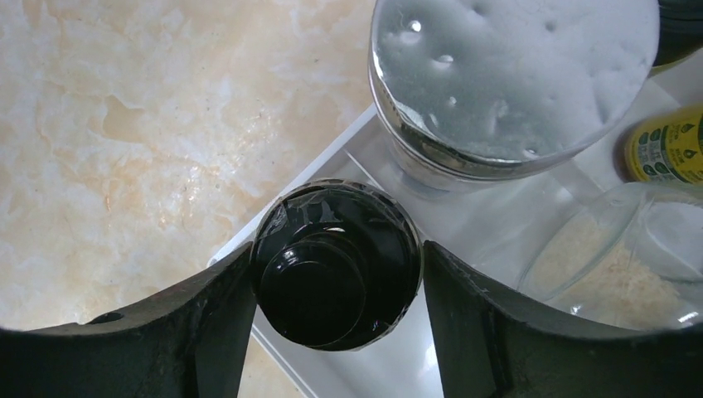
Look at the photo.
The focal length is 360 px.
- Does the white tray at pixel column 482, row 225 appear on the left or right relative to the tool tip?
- Right!
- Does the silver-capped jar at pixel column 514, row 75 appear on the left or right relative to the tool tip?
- Right!
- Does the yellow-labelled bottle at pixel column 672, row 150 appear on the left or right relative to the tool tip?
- Right!
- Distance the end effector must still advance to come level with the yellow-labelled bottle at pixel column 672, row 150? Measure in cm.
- 4.3 centimetres more.
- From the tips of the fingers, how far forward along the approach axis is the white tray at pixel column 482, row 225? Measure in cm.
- Approx. 4.9 centimetres.
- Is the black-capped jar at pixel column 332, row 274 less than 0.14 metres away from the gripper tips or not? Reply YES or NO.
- YES.
